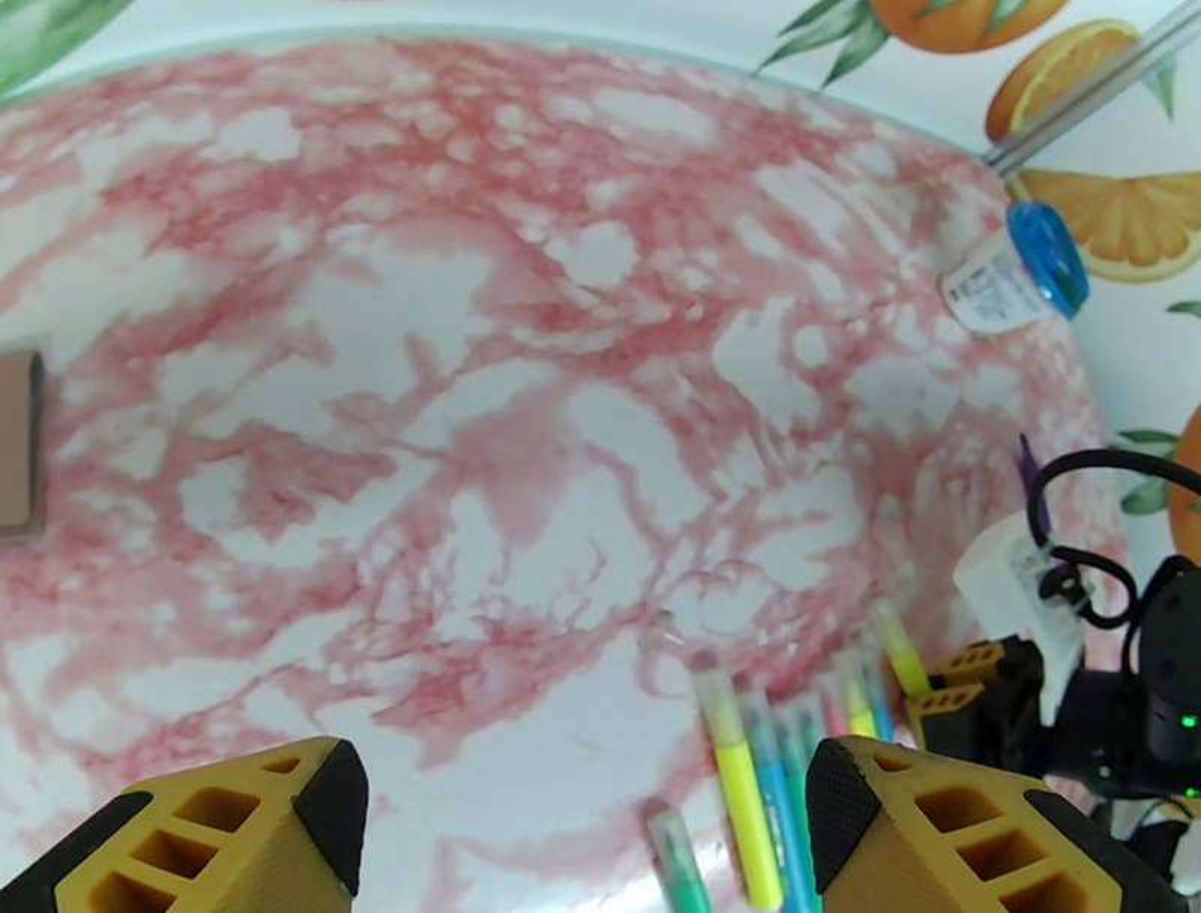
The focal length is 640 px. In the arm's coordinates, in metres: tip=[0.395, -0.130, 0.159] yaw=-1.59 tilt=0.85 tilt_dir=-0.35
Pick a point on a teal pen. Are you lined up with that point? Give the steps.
Teal pen: pixel (668, 835)
Going straight down, the gripper lands at: (448, 708)
Error right in the image ≈ 0.092 m
Error up in the image ≈ -0.059 m
Image right, in the arm's axes = (cos(yaw), sin(yaw)) = (cos(-1.59), sin(-1.59)) = (-0.019, -1.000)
Image up, in the arm's axes = (-sin(yaw), cos(yaw)) = (1.000, -0.019)
Move = error right · image right + error up · image up = 0.092 · (-0.019, -1.000) + (-0.059) · (1.000, -0.019) = (-0.061, -0.091) m
New position = tip + move = (0.395, -0.130) + (-0.061, -0.091) = (0.334, -0.221) m
Length of the move = √((-0.061)² + (-0.091)²) = 0.110 m
Lined up (within 0.02 m)? 0.110 ≥ 0.02, so no
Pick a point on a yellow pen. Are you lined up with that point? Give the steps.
Yellow pen: pixel (715, 690)
Going straight down, the gripper lands at: (448, 708)
Error right in the image ≈ 0.116 m
Error up in the image ≈ 0.005 m
Image right, in the arm's axes = (cos(yaw), sin(yaw)) = (cos(-1.59), sin(-1.59)) = (-0.019, -1.000)
Image up, in the arm's axes = (-sin(yaw), cos(yaw)) = (1.000, -0.019)
Move = error right · image right + error up · image up = 0.116 · (-0.019, -1.000) + 0.005 · (1.000, -0.019) = (0.003, -0.116) m
New position = tip + move = (0.395, -0.130) + (0.003, -0.116) = (0.398, -0.246) m
Length of the move = √(0.003² + (-0.116)²) = 0.116 m
Lined up (within 0.02 m)? 0.116 ≥ 0.02, so no
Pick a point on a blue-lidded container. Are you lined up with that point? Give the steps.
Blue-lidded container: pixel (1023, 277)
Going straight down, the gripper lands at: (448, 708)
Error right in the image ≈ 0.357 m
Error up in the image ≈ 0.253 m
Image right, in the arm's axes = (cos(yaw), sin(yaw)) = (cos(-1.59), sin(-1.59)) = (-0.019, -1.000)
Image up, in the arm's axes = (-sin(yaw), cos(yaw)) = (1.000, -0.019)
Move = error right · image right + error up · image up = 0.357 · (-0.019, -1.000) + 0.253 · (1.000, -0.019) = (0.246, -0.362) m
New position = tip + move = (0.395, -0.130) + (0.246, -0.362) = (0.641, -0.492) m
Length of the move = √(0.246² + (-0.362)²) = 0.438 m
Lined up (within 0.02 m)? 0.438 ≥ 0.02, so no
